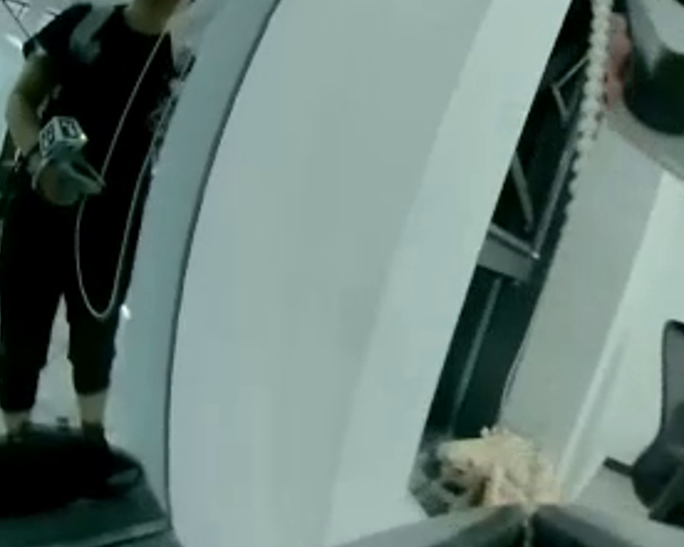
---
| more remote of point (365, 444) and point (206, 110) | point (206, 110) |
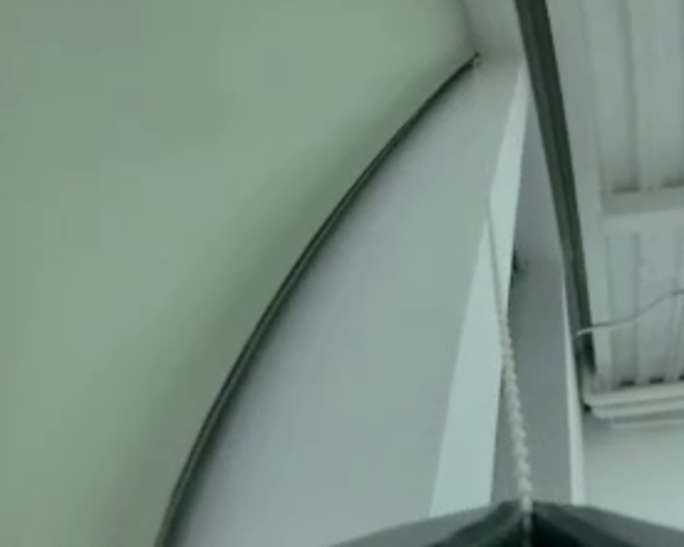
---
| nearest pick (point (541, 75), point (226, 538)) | point (226, 538) |
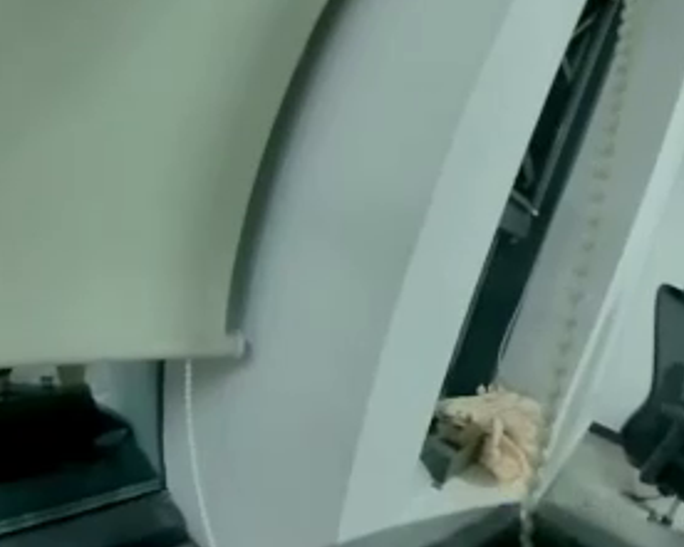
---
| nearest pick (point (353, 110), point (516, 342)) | point (353, 110) |
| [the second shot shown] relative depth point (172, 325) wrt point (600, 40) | -71 centimeters |
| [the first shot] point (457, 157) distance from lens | 24 centimeters |
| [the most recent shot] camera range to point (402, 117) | 24 centimeters |
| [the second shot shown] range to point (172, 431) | 23 centimeters |
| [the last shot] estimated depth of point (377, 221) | 24 centimeters |
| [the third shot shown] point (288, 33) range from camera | 29 centimeters |
